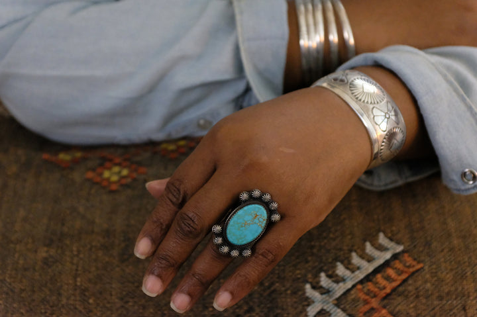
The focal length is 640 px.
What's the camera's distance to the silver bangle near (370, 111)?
Approx. 358 mm.
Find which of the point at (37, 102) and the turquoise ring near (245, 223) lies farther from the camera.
The point at (37, 102).
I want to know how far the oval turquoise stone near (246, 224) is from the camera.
Approx. 321 mm.
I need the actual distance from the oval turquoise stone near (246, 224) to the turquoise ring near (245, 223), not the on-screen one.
Approx. 1 mm.
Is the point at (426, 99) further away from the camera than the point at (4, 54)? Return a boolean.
False
